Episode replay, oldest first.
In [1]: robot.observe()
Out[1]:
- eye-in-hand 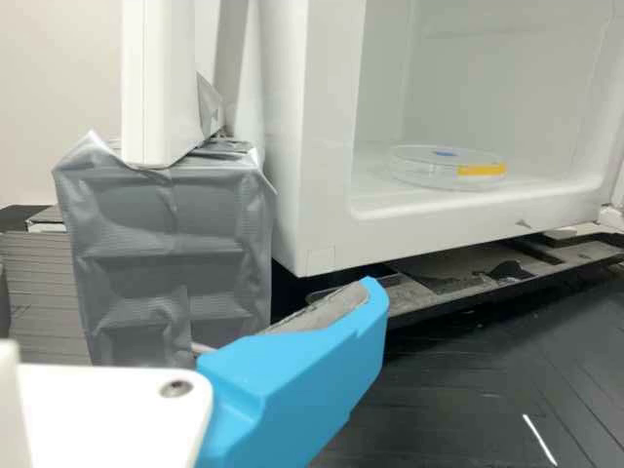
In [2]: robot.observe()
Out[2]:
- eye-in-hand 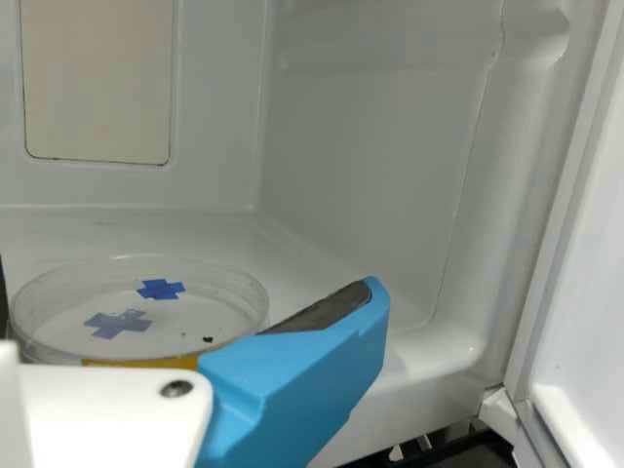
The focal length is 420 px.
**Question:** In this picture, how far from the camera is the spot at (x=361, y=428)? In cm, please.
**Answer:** 17.1

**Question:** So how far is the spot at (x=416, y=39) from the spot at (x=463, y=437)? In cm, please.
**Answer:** 20.7

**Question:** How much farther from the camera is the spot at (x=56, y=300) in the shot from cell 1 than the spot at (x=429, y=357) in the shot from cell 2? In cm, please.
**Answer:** 12.0

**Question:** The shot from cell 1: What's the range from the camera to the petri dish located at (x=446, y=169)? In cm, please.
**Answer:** 32.9

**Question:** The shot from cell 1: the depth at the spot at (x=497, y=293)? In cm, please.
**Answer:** 29.8

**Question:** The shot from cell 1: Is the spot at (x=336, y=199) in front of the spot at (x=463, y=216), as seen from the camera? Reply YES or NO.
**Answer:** YES

